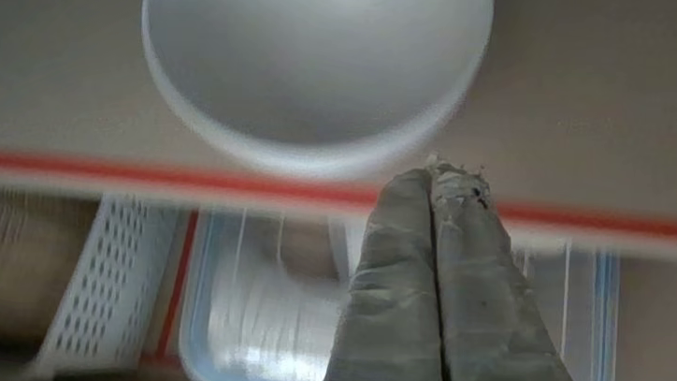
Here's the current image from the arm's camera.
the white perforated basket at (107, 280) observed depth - 53.4 centimetres
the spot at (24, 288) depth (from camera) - 45.7 centimetres
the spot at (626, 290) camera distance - 44.4 centimetres
